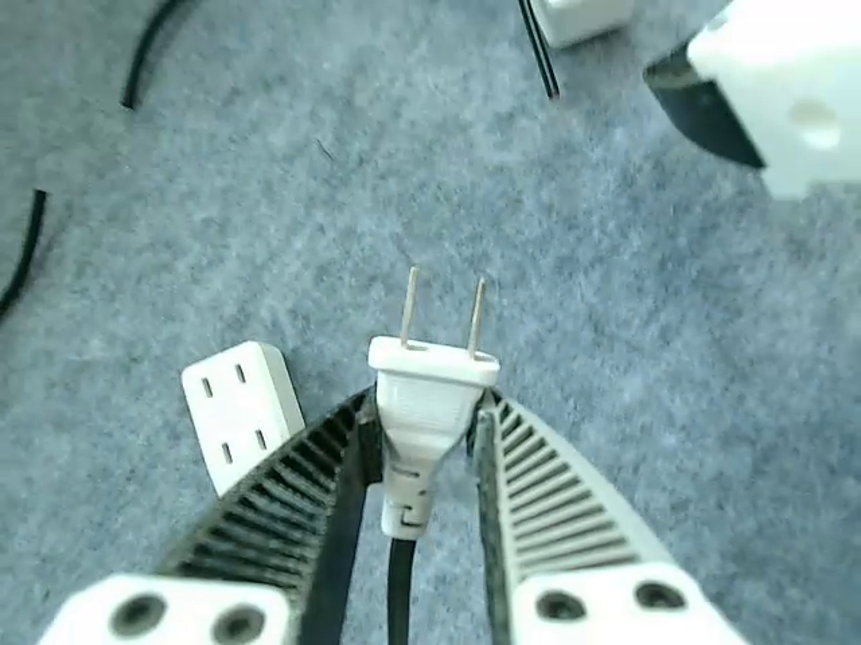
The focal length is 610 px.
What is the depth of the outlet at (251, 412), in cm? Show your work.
Real size ≈ 3.3 cm
Edges: (195, 431), (296, 398)
Apparent size = √((296 − 195)² + (431 − 398)²) = 106 px
Depth = focal length × real size ÷ apparent size = 610 × 3.3 ÷ 106 = 19.0 cm
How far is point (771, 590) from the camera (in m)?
0.171
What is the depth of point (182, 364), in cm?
22.3
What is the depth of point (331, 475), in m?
0.104
